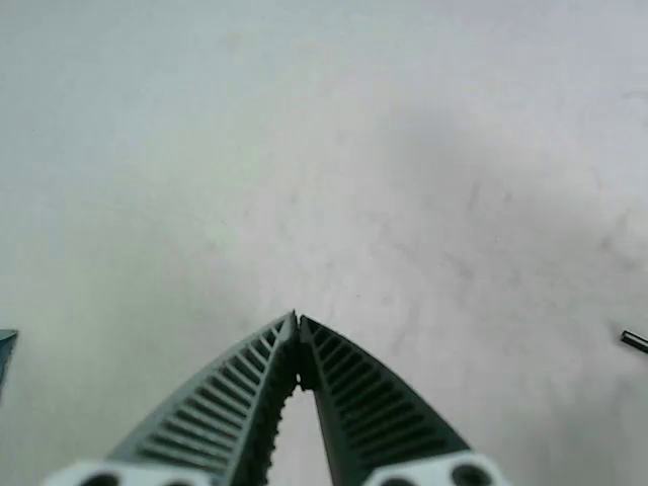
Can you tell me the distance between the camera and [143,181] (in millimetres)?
245

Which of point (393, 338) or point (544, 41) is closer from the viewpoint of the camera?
point (393, 338)

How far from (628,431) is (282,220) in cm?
16.7

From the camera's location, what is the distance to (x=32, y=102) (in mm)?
277

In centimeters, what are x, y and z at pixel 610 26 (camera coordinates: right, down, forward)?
(16.1, -11.4, 24.8)

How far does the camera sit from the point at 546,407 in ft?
0.597

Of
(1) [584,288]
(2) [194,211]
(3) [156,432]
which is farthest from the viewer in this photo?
(2) [194,211]

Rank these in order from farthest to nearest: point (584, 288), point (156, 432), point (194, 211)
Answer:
point (194, 211) → point (584, 288) → point (156, 432)

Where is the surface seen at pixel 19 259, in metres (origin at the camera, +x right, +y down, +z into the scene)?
(-0.148, 0.011, 0.234)

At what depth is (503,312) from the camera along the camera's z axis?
19.8cm

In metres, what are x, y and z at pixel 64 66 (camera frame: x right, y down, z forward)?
(-0.154, -0.106, 0.287)

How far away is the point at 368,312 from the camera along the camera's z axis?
20.4 centimetres

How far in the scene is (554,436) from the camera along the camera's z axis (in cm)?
17.8

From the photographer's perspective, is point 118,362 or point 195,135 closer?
point 118,362

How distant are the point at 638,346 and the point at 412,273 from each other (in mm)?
93

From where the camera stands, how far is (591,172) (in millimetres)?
218

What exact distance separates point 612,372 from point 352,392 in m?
0.143

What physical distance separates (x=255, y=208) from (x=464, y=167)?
0.347 feet

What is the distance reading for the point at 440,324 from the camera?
0.653ft

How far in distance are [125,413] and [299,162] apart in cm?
14.2

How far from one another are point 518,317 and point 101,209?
20.8cm

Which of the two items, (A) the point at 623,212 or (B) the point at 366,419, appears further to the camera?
(A) the point at 623,212

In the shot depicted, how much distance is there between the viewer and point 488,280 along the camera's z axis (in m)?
0.204
